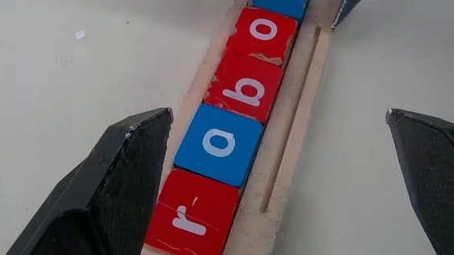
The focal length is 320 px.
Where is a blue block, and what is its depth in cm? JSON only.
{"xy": [221, 142], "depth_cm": 13.4}
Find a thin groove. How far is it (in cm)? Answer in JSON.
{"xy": [273, 175], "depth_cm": 13.6}
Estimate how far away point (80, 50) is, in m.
0.168
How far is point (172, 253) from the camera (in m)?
0.113
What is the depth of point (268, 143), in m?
0.143
